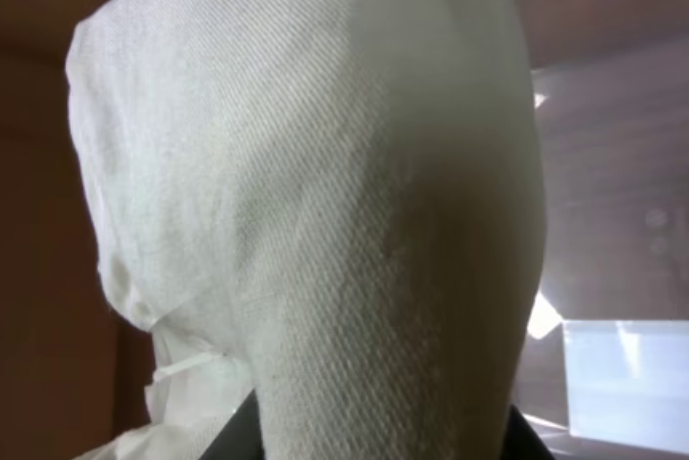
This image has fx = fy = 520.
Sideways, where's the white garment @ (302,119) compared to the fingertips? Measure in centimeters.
left 1.3 cm

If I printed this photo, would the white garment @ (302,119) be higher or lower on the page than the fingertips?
higher

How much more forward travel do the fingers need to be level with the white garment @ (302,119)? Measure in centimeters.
around 0.7 cm

